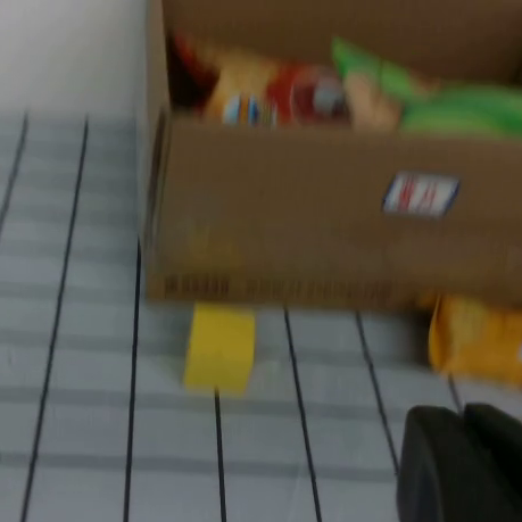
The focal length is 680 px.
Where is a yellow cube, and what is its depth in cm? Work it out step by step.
Position in the image: (220, 361)
Opposite edges: (216, 387), (226, 307)
Size in the image = √((226 - 216)² + (387 - 307)²) = 81 px
Real size ≈ 4.7 cm
Distance from the camera = focal length · real size / size in the image = 680 · 4.7 / 81 = 39.5 cm
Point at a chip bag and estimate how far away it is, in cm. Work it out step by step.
Position in the image: (259, 90)
Opposite edges: (193, 76), (346, 110)
Size in the image = √((346 - 193)² + (110 - 76)²) = 157 px
Real size ≈ 11.3 cm
Distance from the camera = focal length · real size / size in the image = 680 · 11.3 / 157 = 48.9 cm
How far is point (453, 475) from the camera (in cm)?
8.8
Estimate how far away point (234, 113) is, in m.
0.457
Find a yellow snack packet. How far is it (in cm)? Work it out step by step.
Position in the image: (478, 340)
Opposite edges: (488, 379), (497, 308)
Size in the image = √((497 - 488)² + (379 - 308)²) = 72 px
Real size ≈ 4.6 cm
Distance from the camera = focal length · real size / size in the image = 680 · 4.6 / 72 = 43.4 cm
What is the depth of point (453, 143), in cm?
34.2
